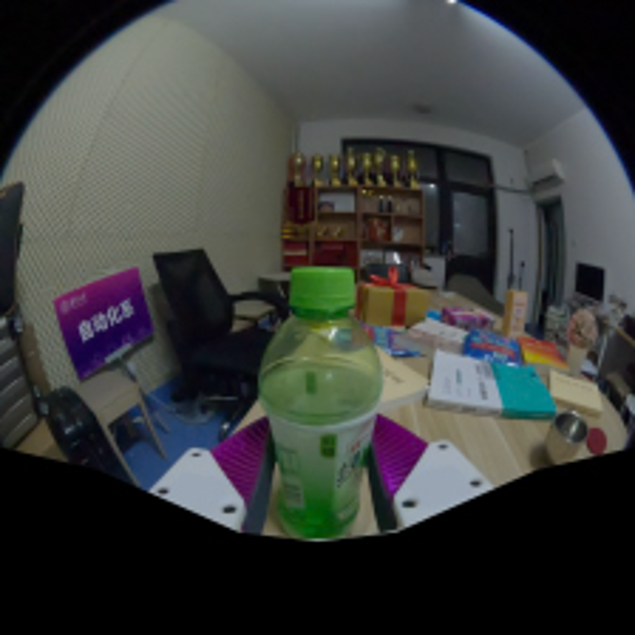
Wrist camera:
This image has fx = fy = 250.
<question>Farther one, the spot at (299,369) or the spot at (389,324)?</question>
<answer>The spot at (389,324).</answer>
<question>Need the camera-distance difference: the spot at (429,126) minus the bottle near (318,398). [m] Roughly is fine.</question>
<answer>2.36 meters.</answer>
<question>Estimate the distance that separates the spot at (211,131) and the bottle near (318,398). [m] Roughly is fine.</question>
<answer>2.10 meters.</answer>
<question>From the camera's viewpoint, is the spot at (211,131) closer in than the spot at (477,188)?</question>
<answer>Yes.</answer>
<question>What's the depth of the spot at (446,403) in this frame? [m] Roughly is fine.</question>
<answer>0.33 meters.</answer>
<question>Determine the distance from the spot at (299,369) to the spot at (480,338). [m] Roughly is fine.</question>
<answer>0.64 meters.</answer>
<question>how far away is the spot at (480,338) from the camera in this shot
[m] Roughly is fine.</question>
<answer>0.56 meters.</answer>
